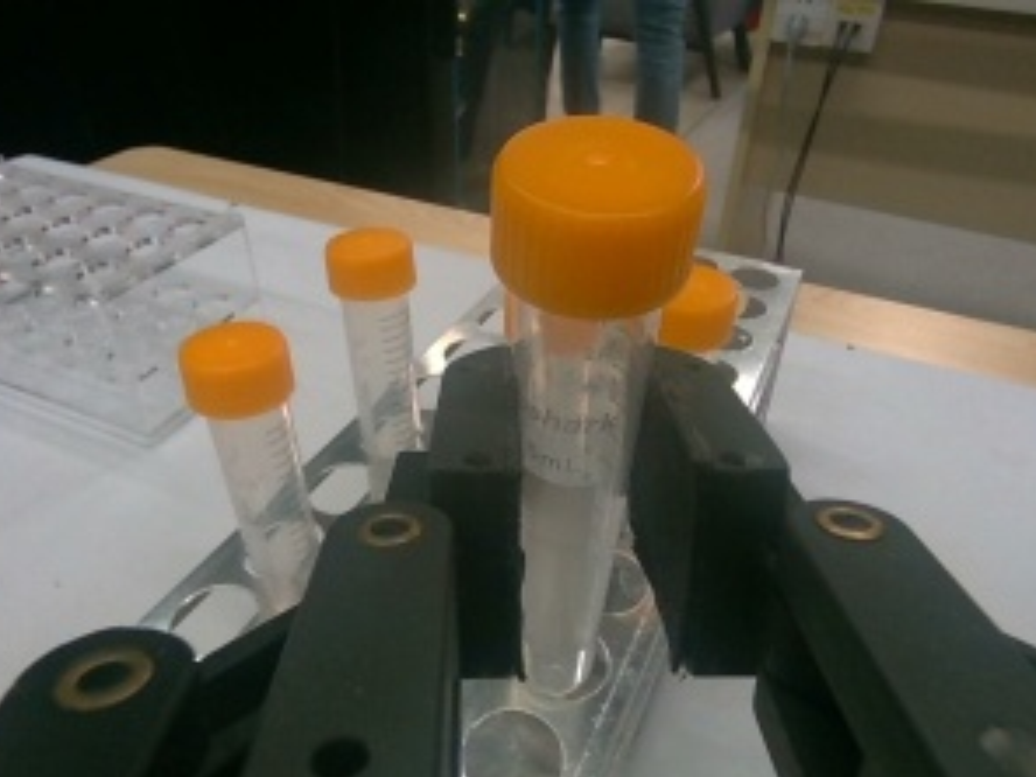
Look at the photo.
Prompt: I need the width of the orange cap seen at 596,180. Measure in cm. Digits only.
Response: 1.7

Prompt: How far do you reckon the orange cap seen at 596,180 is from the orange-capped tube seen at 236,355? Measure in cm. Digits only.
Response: 10.3

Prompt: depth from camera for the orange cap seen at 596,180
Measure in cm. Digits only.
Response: 6.2

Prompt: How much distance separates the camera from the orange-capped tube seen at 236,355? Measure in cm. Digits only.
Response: 14.5

